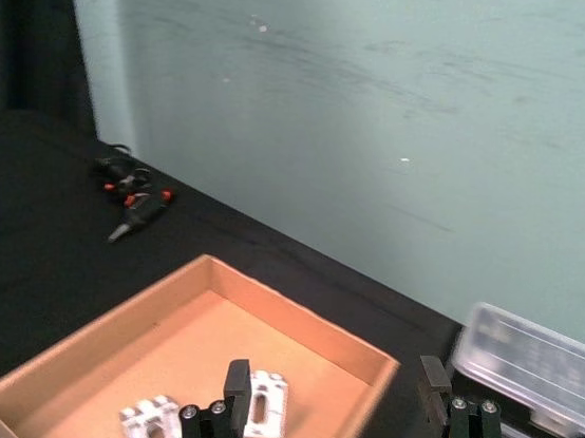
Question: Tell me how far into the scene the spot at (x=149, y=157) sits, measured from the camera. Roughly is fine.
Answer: 111 cm.

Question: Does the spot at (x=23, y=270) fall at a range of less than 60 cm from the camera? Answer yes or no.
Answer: Yes.

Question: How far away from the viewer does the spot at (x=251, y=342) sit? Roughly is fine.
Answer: 37 cm.

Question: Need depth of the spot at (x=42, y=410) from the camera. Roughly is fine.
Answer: 29 cm.

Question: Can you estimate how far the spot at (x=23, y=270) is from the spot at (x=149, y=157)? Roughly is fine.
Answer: 74 cm.

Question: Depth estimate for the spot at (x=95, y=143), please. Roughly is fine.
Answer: 66 cm.

